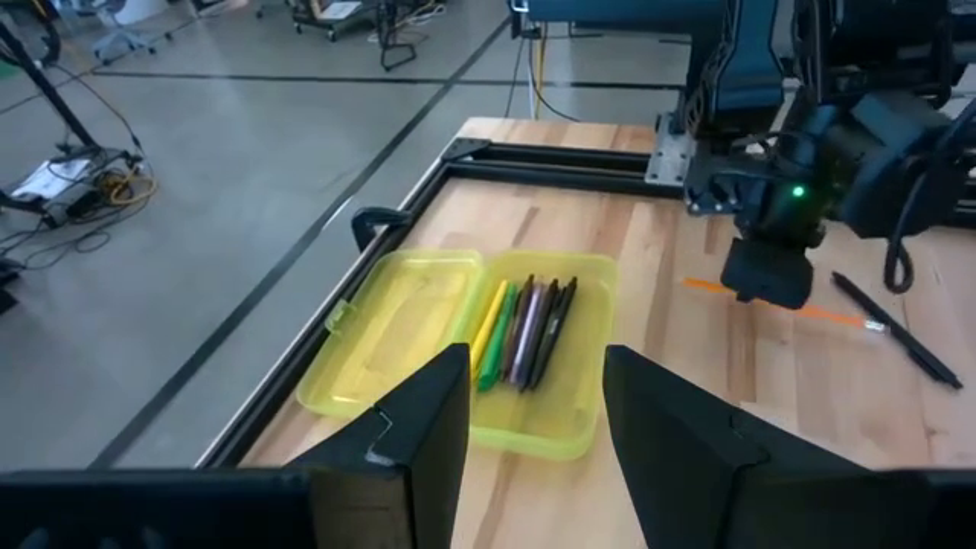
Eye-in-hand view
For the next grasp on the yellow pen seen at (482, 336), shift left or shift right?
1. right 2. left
2

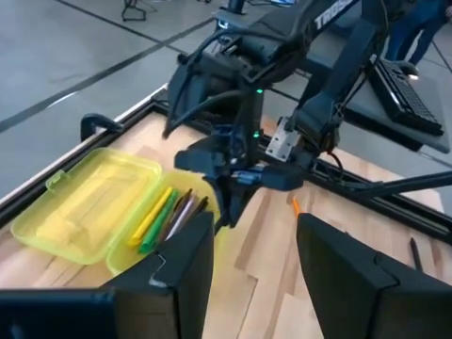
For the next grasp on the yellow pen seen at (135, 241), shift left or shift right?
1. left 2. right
1

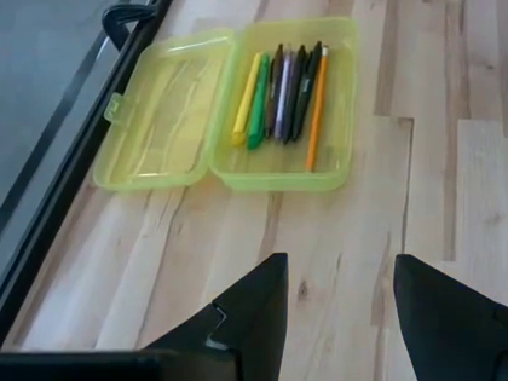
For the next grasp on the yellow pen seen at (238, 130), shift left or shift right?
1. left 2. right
1

